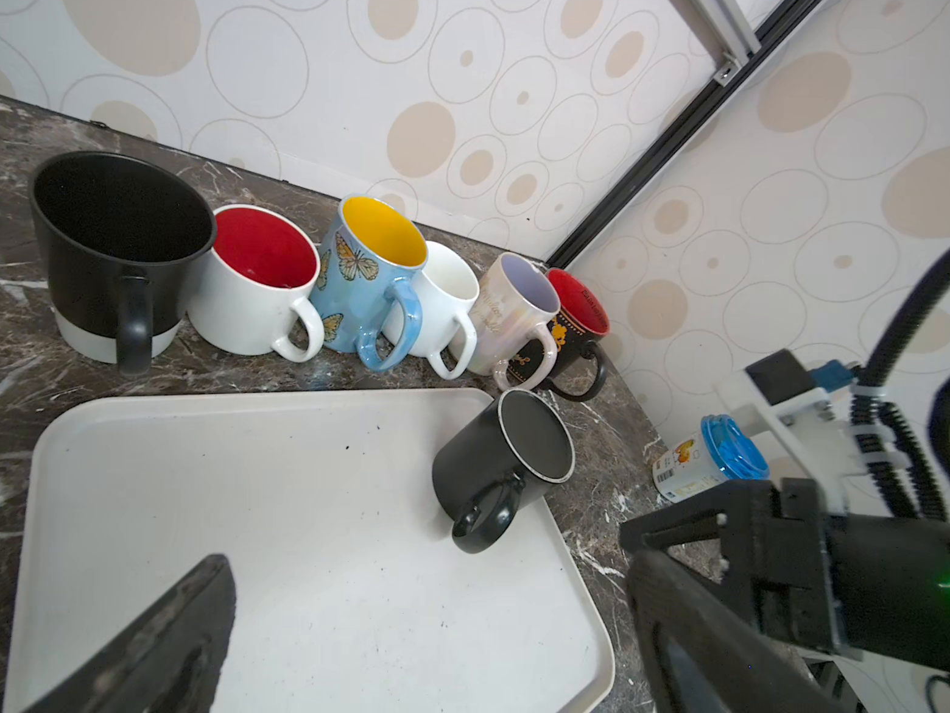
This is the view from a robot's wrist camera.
To slide the blue mug located at [358, 272] away from the red-lined black mug located at [578, 325], which way should I push it, left or right, from the camera's view?
a: left
b: right
Answer:
a
If I'm looking into the lens and want the blue mug located at [358, 272] moved next to the red-lined black mug located at [578, 325], do I move it to my right or left?
a: left
b: right
Answer:
a
